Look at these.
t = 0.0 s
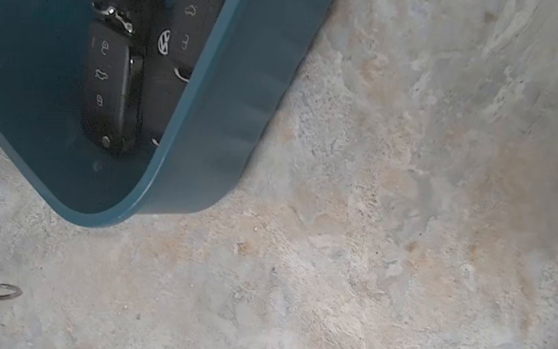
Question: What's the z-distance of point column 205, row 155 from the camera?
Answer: Around 21.4 cm.

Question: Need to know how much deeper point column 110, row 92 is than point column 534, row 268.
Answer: Around 12.8 cm.

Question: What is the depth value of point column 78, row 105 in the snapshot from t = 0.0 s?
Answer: Around 32.0 cm.

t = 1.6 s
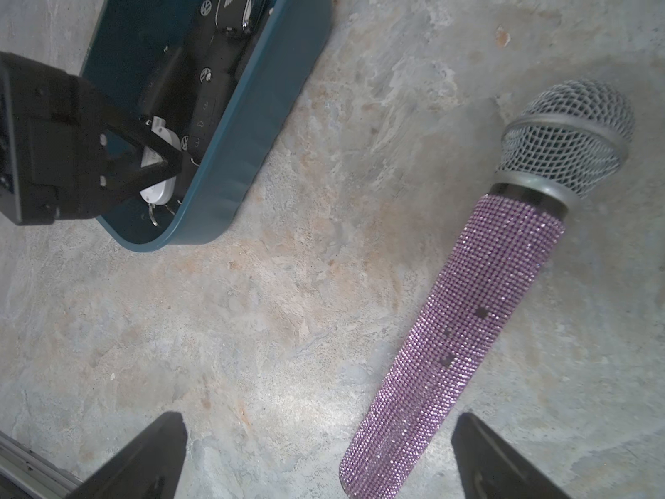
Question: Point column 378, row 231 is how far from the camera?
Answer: Around 20.5 cm.

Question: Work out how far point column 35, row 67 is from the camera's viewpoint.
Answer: Around 13.5 cm.

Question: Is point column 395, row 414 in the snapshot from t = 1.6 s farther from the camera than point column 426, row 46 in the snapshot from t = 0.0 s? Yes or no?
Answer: No.

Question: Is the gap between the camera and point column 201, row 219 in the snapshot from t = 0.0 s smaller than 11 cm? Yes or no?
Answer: No.

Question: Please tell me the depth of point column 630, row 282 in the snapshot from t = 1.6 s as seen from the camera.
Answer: Around 15.8 cm.

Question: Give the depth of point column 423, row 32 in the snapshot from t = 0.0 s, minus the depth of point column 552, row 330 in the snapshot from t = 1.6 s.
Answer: 3.9 cm.

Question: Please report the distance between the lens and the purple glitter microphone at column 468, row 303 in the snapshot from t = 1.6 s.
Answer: Around 14.7 cm.

